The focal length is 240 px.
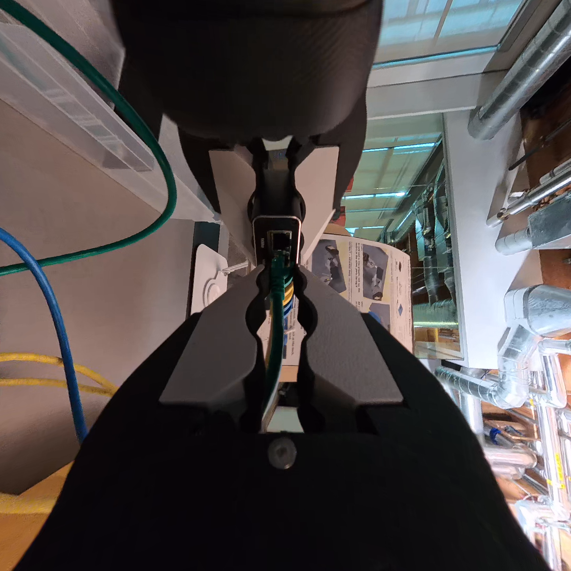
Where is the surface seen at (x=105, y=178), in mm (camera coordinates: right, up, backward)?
(-233, 139, -310)

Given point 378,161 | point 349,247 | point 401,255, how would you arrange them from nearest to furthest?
1. point 349,247
2. point 401,255
3. point 378,161

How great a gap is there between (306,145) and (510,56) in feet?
13.449

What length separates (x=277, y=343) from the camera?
114 mm

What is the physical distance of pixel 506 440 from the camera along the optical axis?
2689 mm

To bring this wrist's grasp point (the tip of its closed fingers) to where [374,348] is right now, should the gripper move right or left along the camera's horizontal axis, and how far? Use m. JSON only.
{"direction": "right", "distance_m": 0.031}

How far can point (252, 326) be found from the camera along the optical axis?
100 millimetres

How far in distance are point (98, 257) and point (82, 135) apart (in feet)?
0.436

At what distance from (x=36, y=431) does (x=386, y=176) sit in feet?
18.428

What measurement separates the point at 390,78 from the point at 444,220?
1.931 meters

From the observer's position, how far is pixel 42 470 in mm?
242

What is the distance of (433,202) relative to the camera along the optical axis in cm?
393.5

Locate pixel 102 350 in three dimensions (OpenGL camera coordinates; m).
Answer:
(-0.234, -0.083, -0.306)

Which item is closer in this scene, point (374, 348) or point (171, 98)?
point (171, 98)

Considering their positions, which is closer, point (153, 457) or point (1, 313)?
point (153, 457)

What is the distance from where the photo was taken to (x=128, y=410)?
0.062m

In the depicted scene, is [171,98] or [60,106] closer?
[171,98]

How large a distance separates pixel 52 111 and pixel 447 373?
369.6 cm

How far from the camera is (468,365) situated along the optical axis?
243.0cm

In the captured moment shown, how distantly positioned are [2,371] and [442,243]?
13.847 feet

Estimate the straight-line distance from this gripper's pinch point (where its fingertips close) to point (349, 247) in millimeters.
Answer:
416

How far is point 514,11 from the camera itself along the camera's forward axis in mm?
2246

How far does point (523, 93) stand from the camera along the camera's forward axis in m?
2.181

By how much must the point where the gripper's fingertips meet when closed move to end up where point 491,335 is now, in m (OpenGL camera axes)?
(2.087, -0.519, -2.272)

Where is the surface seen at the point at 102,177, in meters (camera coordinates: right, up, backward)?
(-0.233, 0.137, -0.306)

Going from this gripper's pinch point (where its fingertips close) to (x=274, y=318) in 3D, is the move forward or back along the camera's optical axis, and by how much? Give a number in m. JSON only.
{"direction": "back", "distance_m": 0.032}

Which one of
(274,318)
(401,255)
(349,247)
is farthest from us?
(401,255)
